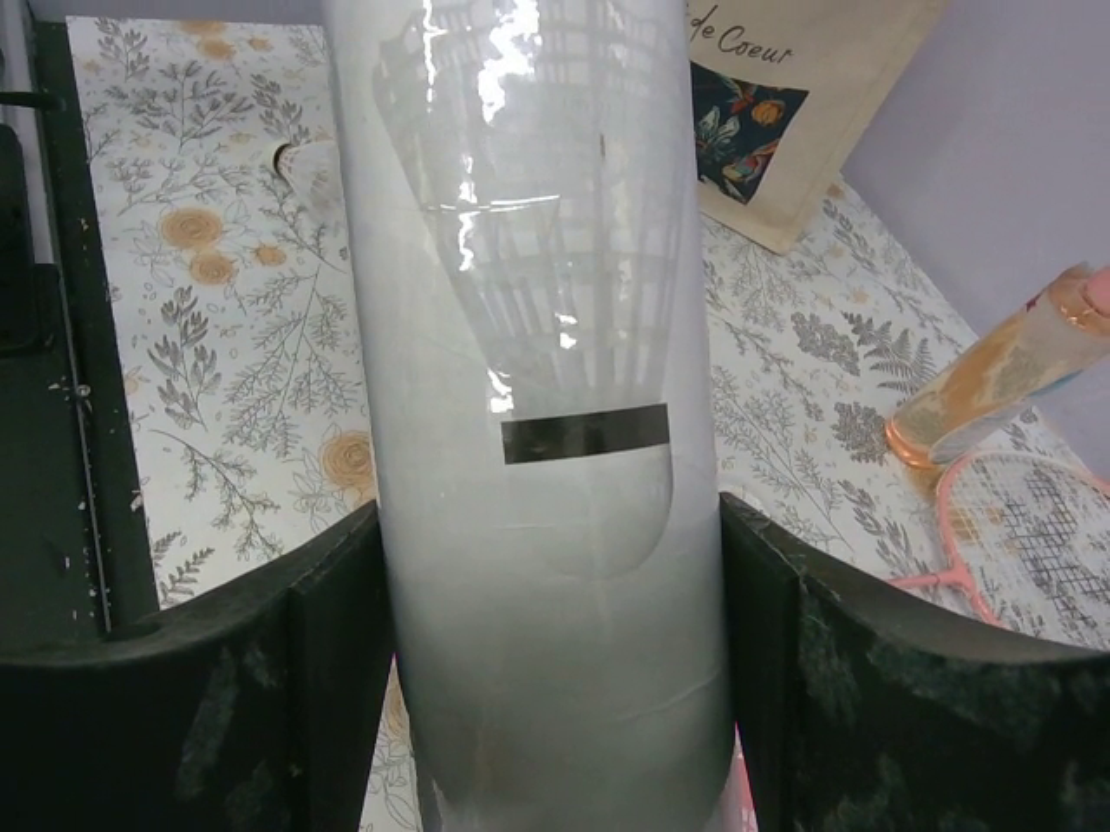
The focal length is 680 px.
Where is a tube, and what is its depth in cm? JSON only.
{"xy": [517, 148], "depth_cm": 9.1}
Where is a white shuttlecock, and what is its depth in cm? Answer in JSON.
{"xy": [306, 165], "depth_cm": 52.1}
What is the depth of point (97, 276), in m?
0.433
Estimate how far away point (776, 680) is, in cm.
10.0
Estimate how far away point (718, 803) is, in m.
0.120
